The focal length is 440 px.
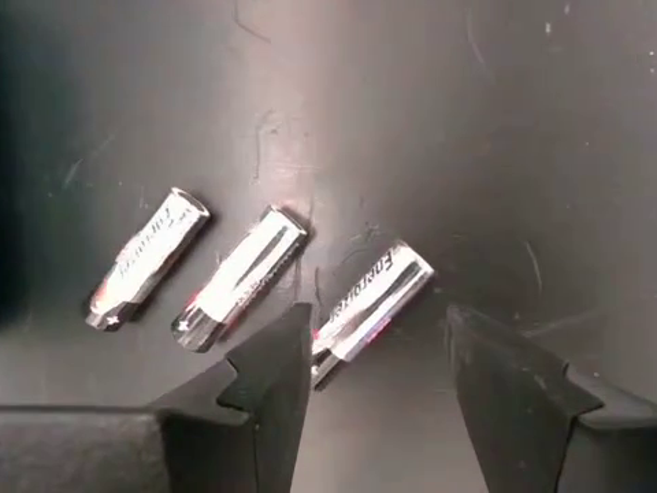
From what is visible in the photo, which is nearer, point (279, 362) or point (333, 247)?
point (279, 362)

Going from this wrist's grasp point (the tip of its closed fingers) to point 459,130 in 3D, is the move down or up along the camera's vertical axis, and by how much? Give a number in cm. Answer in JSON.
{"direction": "up", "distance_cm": 5.5}

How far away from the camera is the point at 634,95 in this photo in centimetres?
12.8

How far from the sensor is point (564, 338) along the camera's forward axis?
13.0 cm

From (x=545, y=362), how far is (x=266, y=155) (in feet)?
0.331

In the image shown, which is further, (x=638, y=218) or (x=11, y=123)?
(x=11, y=123)

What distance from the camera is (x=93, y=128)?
149 millimetres

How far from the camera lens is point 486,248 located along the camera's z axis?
0.437 ft

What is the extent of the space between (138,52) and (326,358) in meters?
0.116

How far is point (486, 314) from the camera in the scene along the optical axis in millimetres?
133

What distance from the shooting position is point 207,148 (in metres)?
0.144

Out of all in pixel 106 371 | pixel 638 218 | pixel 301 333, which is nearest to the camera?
pixel 301 333

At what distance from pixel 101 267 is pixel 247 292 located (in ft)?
0.175

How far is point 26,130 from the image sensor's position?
0.153m

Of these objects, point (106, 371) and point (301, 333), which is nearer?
point (301, 333)

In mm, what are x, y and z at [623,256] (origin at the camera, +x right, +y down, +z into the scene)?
(88, 3, 129)

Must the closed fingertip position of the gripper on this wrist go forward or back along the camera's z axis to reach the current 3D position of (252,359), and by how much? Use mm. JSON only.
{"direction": "back", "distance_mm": 34}

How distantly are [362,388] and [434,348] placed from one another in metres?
0.026

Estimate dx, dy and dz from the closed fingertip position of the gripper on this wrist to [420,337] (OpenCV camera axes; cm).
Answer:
(1.5, 0.8, 2.7)

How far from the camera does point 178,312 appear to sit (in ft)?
0.477

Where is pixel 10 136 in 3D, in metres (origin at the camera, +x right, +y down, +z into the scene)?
(-0.109, -0.038, 0.154)

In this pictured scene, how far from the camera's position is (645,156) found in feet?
0.420

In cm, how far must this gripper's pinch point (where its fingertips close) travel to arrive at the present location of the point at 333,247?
3.8

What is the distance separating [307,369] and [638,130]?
0.390 feet

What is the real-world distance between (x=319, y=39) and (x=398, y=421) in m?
0.122

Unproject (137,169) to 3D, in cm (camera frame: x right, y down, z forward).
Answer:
(-6.3, -2.5, 14.7)

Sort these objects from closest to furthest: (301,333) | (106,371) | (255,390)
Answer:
(255,390) → (301,333) → (106,371)
